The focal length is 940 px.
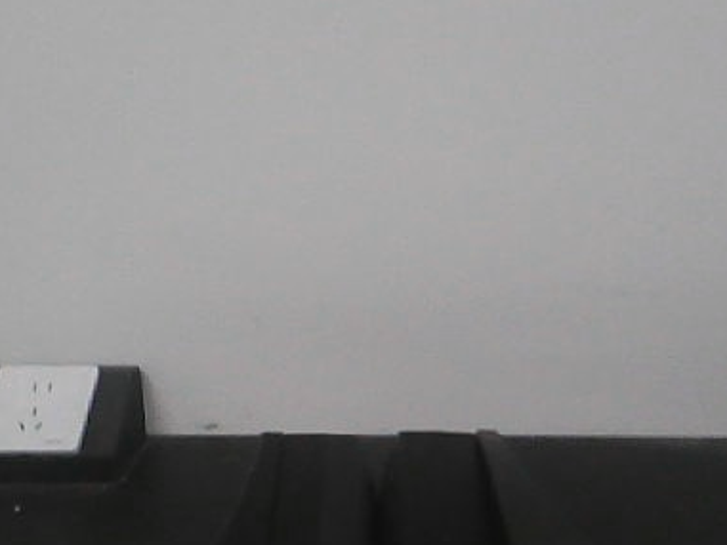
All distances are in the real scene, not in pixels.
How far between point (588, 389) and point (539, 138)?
8.73 inches

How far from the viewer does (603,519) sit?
68.6cm

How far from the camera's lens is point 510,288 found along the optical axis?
0.79 m

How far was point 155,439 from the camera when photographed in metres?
0.82

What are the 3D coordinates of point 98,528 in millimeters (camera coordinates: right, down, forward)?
(-188, 183, 682)

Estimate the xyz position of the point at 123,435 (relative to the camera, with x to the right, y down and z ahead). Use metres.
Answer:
(-0.194, 0.132, 0.772)

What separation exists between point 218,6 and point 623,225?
14.53 inches

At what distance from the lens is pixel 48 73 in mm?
753

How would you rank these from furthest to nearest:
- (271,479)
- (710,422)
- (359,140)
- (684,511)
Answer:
(710,422) > (359,140) > (684,511) > (271,479)

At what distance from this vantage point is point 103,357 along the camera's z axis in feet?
2.67

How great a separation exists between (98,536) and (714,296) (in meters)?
0.52

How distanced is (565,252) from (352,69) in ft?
0.76

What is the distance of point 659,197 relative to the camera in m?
0.76

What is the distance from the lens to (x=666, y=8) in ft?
2.38

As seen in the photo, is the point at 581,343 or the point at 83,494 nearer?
the point at 83,494

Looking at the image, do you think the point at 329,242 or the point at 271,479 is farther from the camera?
the point at 329,242

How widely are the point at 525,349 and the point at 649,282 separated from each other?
116 mm

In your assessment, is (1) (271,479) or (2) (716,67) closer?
(1) (271,479)

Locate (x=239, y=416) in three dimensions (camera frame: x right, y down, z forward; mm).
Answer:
(-107, 126, 826)

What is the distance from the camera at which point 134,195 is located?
0.78m

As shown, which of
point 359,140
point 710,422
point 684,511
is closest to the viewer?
point 684,511

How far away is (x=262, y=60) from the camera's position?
745 millimetres

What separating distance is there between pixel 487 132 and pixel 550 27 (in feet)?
0.31
